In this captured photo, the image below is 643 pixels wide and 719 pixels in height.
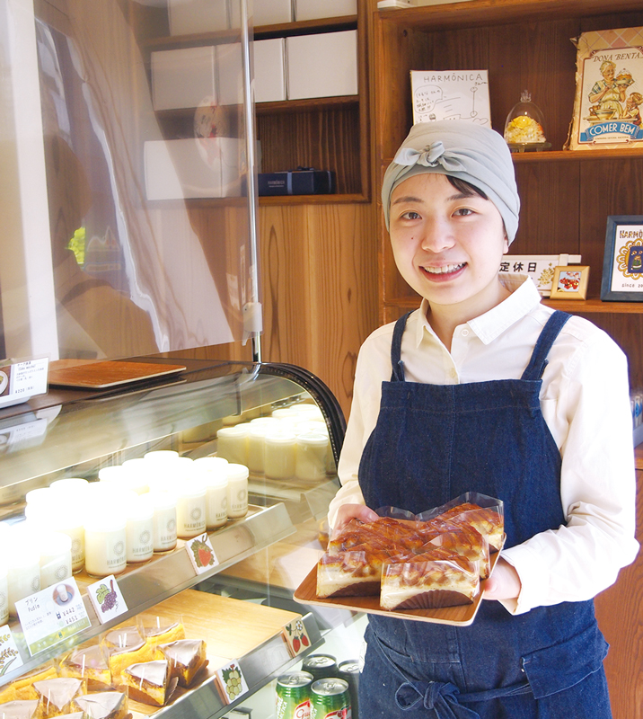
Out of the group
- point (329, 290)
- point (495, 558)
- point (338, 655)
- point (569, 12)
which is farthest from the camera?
point (329, 290)

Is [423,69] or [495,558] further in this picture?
[423,69]

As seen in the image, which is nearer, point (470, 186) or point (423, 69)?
point (470, 186)

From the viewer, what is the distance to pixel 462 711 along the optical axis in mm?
1207

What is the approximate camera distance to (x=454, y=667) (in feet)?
4.07

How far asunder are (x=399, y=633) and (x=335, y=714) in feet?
1.78

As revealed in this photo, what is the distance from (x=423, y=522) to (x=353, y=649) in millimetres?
851

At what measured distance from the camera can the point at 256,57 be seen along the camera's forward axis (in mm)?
2951

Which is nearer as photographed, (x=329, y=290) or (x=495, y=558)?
(x=495, y=558)

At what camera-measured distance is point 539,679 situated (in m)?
1.21

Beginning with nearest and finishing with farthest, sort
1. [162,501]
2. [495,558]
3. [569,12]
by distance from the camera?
[495,558]
[162,501]
[569,12]

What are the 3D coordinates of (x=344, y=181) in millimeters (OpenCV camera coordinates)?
(99, -764, 3217)

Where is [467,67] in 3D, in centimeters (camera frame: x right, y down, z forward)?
(55, -111, 284)

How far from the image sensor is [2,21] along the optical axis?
1.17 meters

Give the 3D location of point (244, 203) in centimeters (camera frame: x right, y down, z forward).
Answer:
(-17, -35, 169)

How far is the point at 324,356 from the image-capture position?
10.6 ft

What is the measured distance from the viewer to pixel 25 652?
43.9 inches

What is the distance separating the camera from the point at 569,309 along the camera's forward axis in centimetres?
254

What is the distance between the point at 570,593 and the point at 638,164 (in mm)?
1992

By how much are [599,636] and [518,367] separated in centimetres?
50

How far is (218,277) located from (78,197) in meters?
0.39

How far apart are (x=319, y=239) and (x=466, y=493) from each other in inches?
81.1

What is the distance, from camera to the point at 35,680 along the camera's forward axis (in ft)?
4.23
